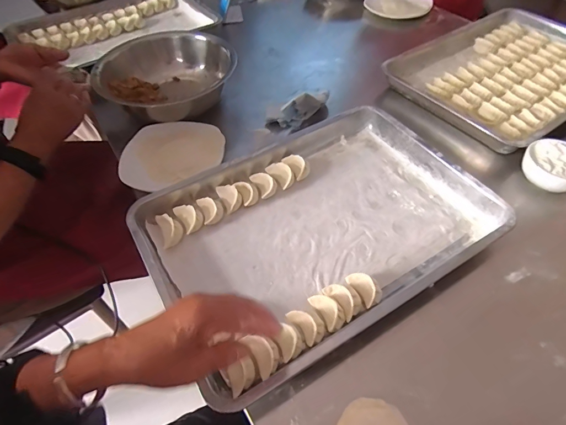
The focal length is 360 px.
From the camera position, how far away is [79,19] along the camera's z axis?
3.395 feet

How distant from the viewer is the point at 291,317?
46.6cm

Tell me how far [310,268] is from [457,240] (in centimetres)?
23.1

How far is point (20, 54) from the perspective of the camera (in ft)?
2.272

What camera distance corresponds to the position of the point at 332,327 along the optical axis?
45.2cm

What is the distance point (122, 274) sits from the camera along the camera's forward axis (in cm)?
74.1

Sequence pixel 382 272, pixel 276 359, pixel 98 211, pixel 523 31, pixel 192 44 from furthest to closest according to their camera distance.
pixel 523 31
pixel 192 44
pixel 98 211
pixel 382 272
pixel 276 359

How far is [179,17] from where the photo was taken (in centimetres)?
111.9

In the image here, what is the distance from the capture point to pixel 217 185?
623mm

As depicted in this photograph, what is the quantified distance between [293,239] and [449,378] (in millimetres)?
275

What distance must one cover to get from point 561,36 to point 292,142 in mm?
791

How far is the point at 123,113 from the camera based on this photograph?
2.429 ft

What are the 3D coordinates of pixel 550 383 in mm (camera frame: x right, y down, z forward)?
(316, 201, 425)

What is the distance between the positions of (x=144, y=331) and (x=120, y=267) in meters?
0.492

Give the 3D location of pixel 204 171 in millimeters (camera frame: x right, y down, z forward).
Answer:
(-133, -69, 608)

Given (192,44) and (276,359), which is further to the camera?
(192,44)

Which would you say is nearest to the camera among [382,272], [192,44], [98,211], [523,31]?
[382,272]

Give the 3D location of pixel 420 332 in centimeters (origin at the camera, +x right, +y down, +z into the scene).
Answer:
(18.7, 16.4, 49.2)

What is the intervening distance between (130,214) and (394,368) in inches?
17.20

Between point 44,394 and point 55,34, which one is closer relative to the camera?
point 44,394

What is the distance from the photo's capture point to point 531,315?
1.570 feet

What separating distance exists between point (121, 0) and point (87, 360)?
1.089 m
